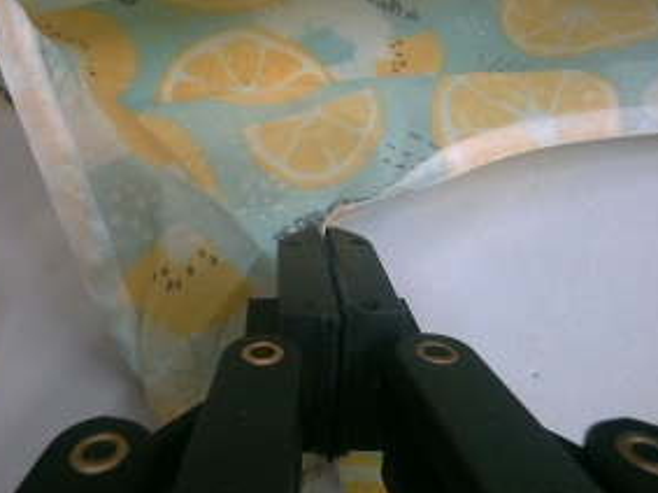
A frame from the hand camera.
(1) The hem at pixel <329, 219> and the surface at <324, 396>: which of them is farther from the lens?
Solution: The hem at pixel <329, 219>
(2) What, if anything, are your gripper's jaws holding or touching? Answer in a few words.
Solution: The edge of a patterned cloth
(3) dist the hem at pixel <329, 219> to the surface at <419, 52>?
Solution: 7.3 cm
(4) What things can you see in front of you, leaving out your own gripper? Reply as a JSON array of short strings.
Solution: ["fabric with a citrus fruit print", "plain white or grey surface"]
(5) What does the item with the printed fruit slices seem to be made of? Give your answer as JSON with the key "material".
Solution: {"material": "thin fabric"}
